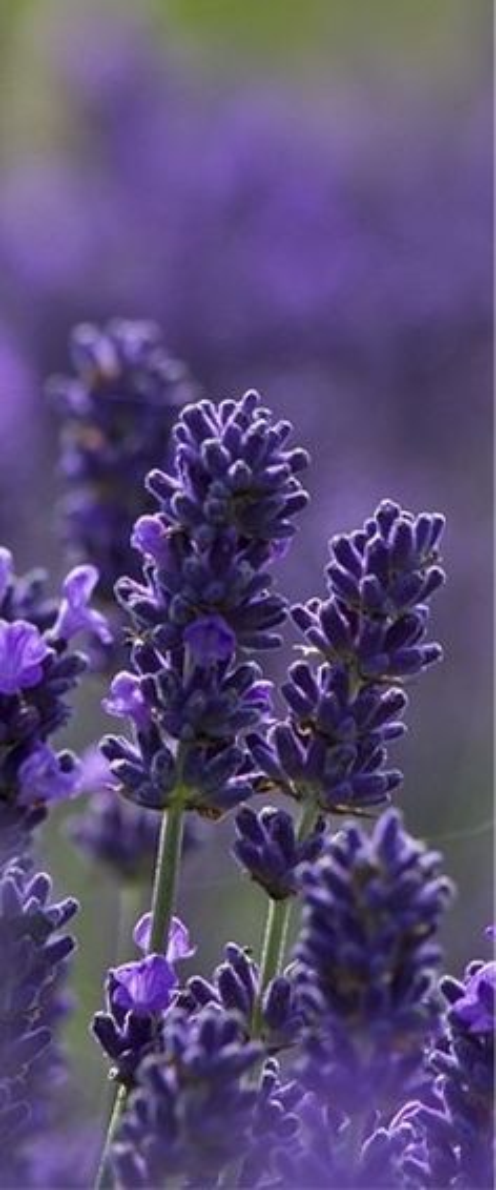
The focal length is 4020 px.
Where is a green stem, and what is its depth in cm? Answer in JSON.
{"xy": [278, 928], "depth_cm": 42.2}
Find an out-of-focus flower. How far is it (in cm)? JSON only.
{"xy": [370, 963], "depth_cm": 35.5}
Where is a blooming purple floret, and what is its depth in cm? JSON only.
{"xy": [204, 608], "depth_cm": 42.1}
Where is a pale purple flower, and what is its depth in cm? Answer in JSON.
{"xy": [80, 606], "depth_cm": 48.0}
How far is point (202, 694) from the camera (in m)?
0.424
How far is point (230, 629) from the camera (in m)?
0.422
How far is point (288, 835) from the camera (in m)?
0.425
